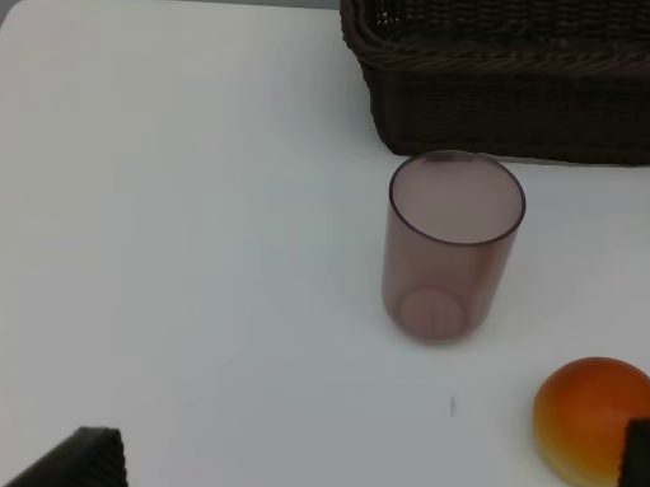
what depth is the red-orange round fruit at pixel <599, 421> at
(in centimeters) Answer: It's about 38.2 centimeters away.
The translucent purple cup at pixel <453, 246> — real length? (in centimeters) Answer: 10.9 centimeters or so.
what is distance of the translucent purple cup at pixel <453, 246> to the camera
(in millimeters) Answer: The translucent purple cup at pixel <453, 246> sits about 379 millimeters away.
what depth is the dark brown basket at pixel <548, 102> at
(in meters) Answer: Somewhere near 0.498 meters.
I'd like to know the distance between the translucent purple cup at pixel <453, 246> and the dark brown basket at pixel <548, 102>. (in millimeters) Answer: Approximately 170 millimeters.
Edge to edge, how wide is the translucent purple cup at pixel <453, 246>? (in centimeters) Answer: Approximately 6.5 centimeters.
